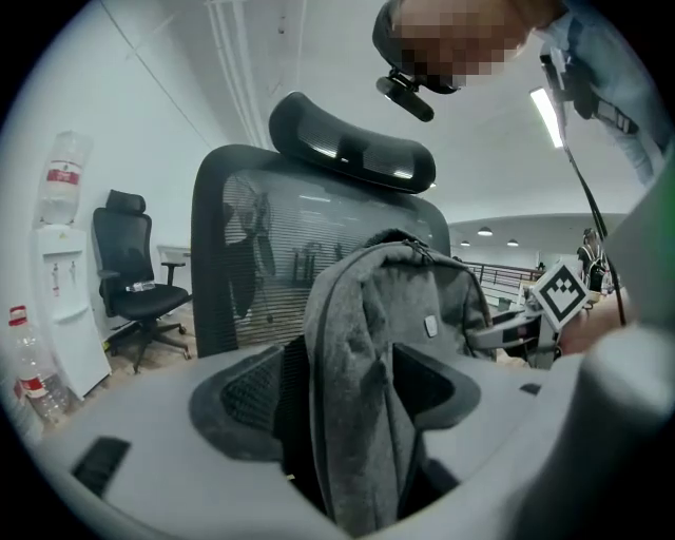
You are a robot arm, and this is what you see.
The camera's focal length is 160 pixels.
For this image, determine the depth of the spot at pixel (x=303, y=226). Estimated at 22.0 centimetres.
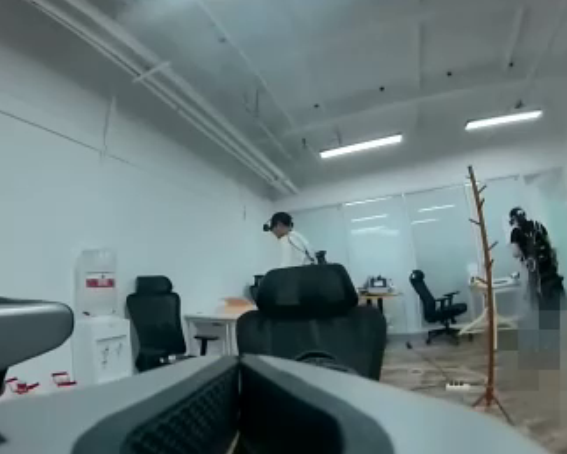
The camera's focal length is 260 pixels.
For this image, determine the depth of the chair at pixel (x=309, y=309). Estimated at 88.8 centimetres.
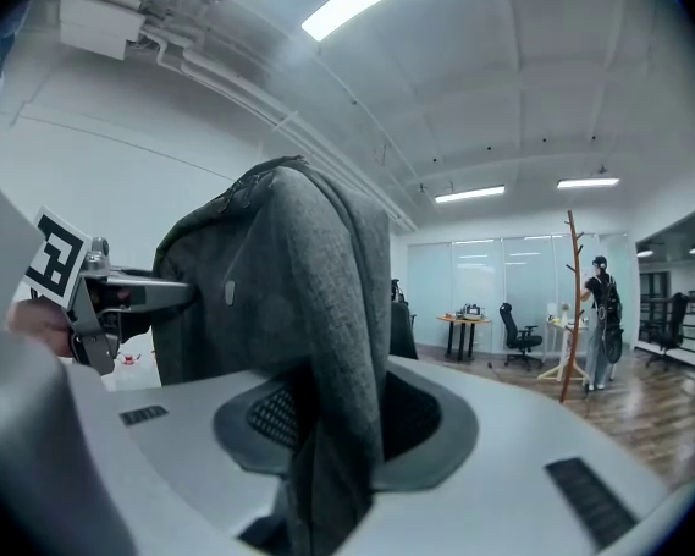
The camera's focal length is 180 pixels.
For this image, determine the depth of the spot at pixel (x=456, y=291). Estimated at 345.7 centimetres.
